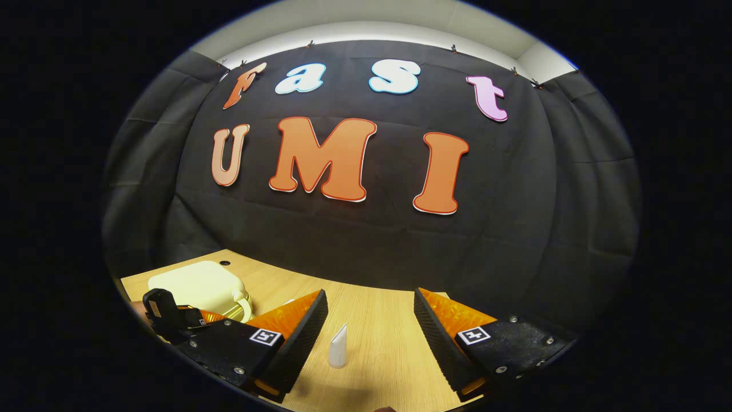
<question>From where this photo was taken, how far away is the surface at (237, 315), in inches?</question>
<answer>10.6 inches</answer>
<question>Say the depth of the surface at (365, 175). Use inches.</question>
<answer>21.5 inches</answer>
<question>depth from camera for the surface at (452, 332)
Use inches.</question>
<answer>2.8 inches</answer>
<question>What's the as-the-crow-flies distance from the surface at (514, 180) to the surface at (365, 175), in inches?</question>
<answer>21.8 inches</answer>
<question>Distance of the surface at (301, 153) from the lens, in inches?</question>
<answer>21.6 inches</answer>
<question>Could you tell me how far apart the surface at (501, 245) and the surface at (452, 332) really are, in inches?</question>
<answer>26.5 inches</answer>
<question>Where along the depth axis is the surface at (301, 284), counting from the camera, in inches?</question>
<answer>23.6 inches</answer>
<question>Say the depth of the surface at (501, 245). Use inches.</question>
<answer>21.8 inches</answer>
